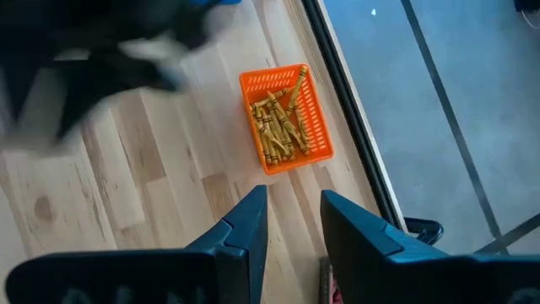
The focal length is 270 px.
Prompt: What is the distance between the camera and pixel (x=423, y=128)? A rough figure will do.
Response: 1.69 meters

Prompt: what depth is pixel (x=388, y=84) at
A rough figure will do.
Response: 1.66 meters

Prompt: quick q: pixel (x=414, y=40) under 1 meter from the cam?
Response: No

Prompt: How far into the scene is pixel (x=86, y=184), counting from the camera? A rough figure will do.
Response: 0.37 meters

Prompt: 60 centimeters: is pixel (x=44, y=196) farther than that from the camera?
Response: No

